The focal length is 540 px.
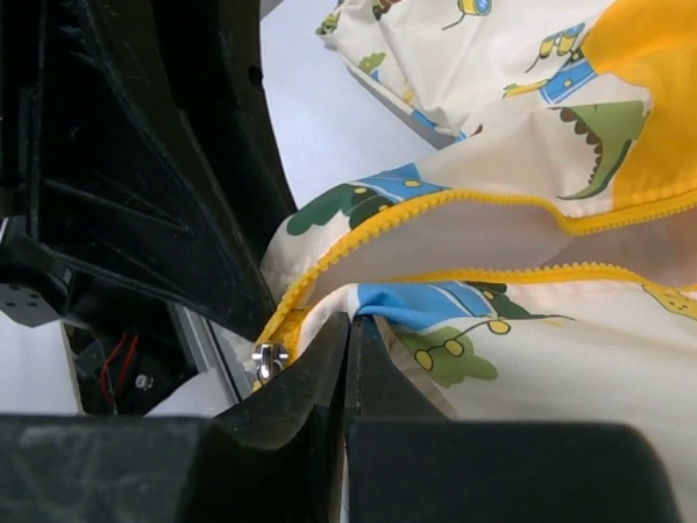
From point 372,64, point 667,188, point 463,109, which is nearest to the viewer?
point 667,188

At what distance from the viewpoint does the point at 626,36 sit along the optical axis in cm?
31.1

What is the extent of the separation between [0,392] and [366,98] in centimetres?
42.6

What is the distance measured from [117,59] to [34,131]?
1.38 inches

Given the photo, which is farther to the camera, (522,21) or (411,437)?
(522,21)

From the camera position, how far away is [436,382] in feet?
0.489

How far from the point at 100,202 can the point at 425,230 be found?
10.0 cm

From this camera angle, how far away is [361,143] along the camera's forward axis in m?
0.427

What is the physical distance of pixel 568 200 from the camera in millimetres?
257

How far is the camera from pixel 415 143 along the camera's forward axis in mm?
398

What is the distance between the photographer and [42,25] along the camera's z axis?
14.2cm

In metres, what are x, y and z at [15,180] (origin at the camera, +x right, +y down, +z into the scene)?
(-0.100, -0.024, 0.164)

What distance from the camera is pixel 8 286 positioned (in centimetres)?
34.9

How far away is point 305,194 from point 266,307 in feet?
0.913

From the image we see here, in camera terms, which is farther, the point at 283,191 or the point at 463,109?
the point at 463,109

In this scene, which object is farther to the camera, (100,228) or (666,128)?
(666,128)

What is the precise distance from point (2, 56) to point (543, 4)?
334 millimetres

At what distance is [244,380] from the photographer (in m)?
0.367

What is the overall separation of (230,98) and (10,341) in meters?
0.478

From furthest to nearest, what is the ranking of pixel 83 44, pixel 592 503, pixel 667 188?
1. pixel 667 188
2. pixel 83 44
3. pixel 592 503

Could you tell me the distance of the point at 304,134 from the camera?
0.467 metres

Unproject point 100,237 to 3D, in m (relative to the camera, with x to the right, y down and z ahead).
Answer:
(-0.078, -0.008, 0.171)

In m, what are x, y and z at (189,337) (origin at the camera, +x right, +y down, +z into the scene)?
(-0.118, 0.056, 0.405)
